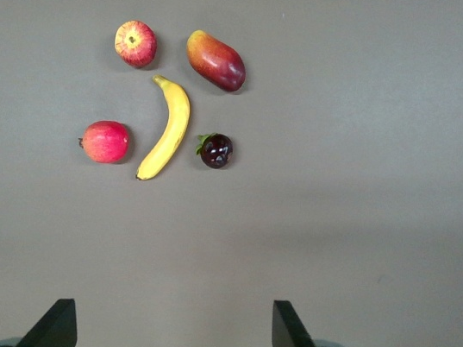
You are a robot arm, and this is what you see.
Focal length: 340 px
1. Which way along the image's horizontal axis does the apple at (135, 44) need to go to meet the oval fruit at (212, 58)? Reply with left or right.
right
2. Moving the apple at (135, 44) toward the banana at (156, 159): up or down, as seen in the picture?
down
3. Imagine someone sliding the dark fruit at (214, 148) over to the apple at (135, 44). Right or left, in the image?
left
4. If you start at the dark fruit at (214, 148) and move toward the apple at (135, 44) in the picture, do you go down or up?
up
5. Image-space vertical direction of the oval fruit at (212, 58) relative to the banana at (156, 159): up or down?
up
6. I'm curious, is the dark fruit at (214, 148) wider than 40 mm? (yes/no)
yes
